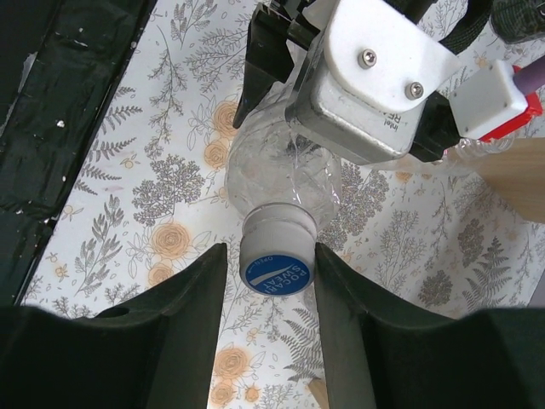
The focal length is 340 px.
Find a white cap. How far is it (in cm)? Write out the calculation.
Position in the image: (278, 230)
Edge pixels: (275, 294), (280, 203)
Apparent size = √((280 − 275)² + (294 − 203)²) = 91 px
Actual size ≈ 3.7 cm
Distance from the camera = focal length × actual size ÷ apparent size = 340 × 3.7 ÷ 91 = 13.8 cm
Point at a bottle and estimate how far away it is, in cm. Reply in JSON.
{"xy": [283, 179], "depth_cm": 15.0}
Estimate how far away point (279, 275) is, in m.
0.130
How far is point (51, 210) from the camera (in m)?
0.325
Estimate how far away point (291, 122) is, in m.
0.120
